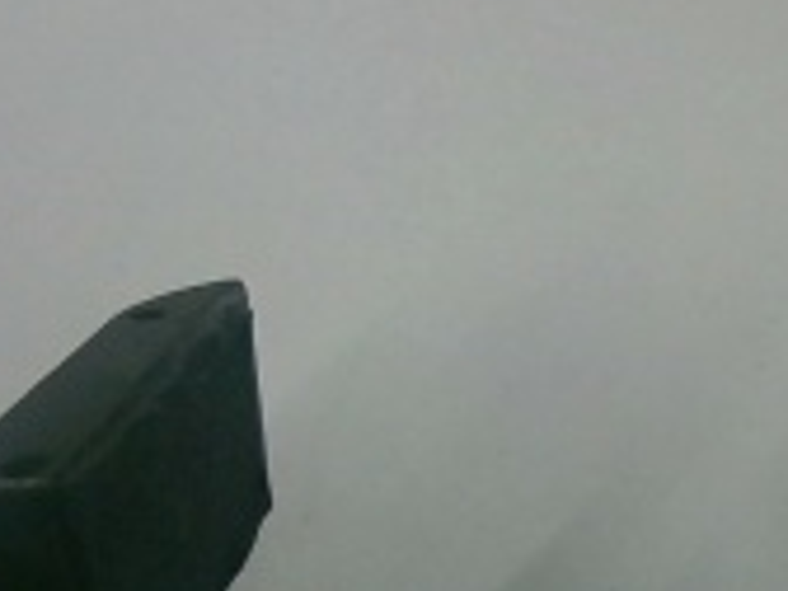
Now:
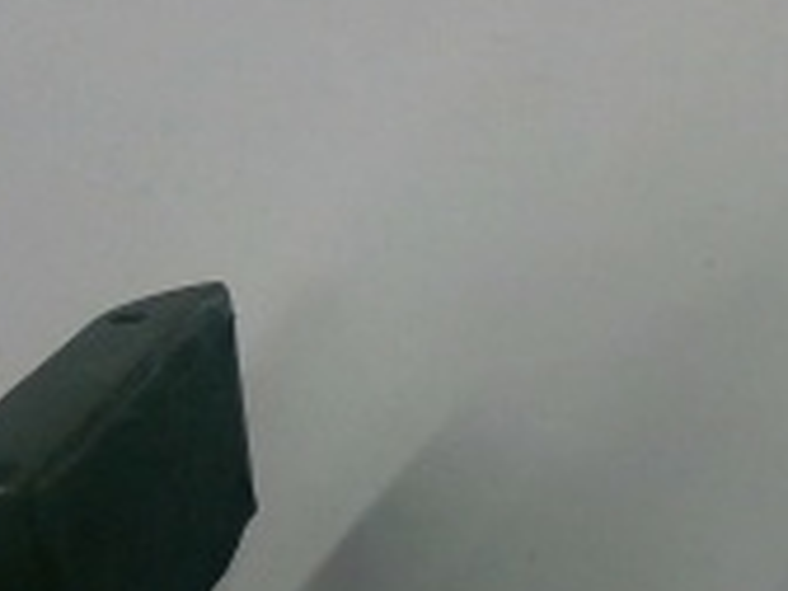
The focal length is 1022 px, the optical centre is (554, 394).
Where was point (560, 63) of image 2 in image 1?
[652, 192]
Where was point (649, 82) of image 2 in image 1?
[726, 213]
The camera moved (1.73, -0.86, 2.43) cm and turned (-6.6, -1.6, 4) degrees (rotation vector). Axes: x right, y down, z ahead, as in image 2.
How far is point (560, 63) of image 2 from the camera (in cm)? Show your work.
In image 1: (652, 192)
Lens distortion: small
Corrected for the turn = (652, 192) rotated by (6.6, 1.6, -4) degrees = (665, 58)
Disparity in x = 665 - 560 = 105 px
Pixels from centre = 665 - 554 = 111 px
Depth = (focal length * move right - pixels from centre * move ahead) / disparity = (1022 * 1.73 - 111 * 2.43) / 105 = (1768.06 - 269.73) / 105 = 1498.33 / 105 = 14.3 cm
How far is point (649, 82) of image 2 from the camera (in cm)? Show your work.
In image 1: (726, 213)
Lens distortion: small
Corrected for the turn = (726, 213) rotated by (6.6, 1.6, -4) degrees = (743, 74)
Disparity in x = 743 - 649 = 94 px
Pixels from centre = 743 - 554 = 189 px
Depth = (focal length * move right - pixels from centre * move ahead) / disparity = (1022 * 1.73 - 189 * 2.43) / 94 = (1768.06 - 459.27) / 94 = 1308.79 / 94 = 13.9 cm
